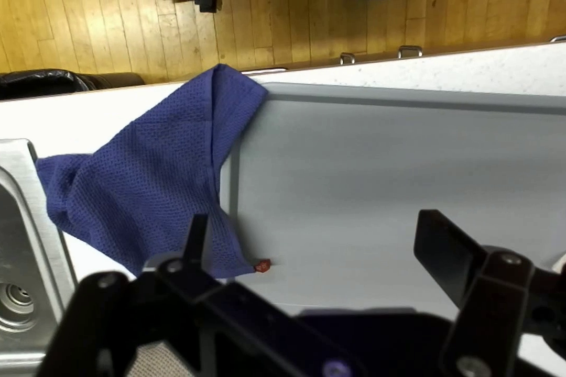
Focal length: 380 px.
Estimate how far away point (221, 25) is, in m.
1.205
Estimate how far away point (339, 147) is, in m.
0.429
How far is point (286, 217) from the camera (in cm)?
46.2
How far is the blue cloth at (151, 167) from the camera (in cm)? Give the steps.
True size ≈ 21.2 cm
Edges: (38, 159), (219, 172)
Size in the image = sqrt((219 - 38)^2 + (172 - 159)^2) = 181 px
Depth = focal length * true size / size in the image = 380 * 21.2 / 181 = 44.5 cm
